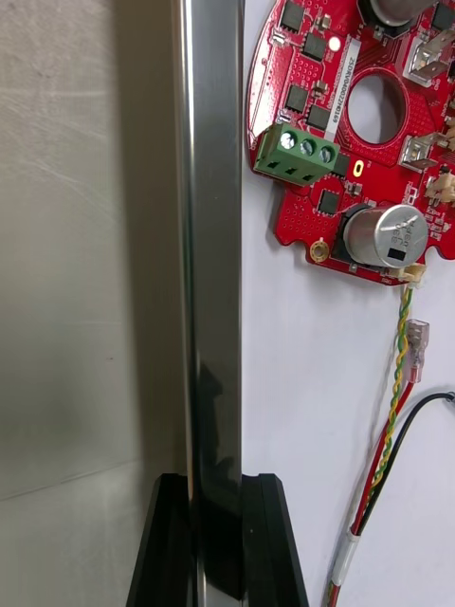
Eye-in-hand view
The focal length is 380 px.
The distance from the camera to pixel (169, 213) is 9.6cm.
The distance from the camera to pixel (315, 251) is 11.6cm.
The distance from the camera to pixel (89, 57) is 8.1cm.
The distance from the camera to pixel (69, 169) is 8.4cm.
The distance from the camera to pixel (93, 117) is 8.4cm.
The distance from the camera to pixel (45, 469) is 9.6cm.
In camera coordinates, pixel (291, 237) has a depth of 11.2cm.
